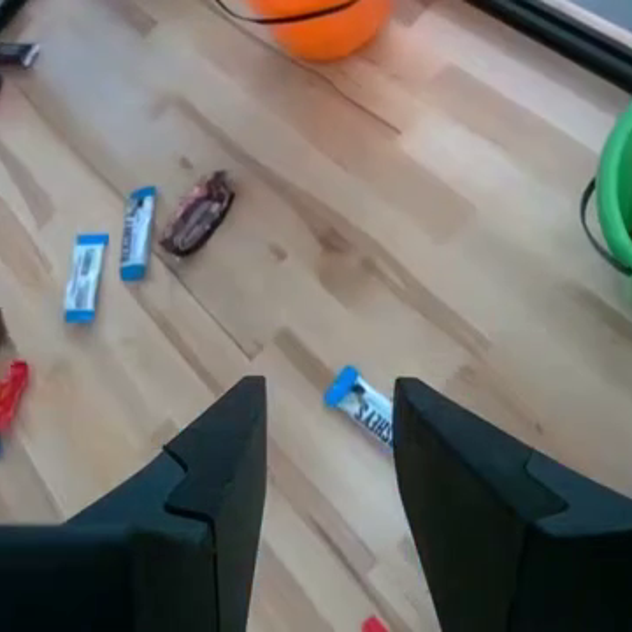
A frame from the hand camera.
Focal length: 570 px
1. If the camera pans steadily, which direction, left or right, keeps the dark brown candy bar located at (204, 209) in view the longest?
left
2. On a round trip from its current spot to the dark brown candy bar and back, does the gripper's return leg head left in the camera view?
no
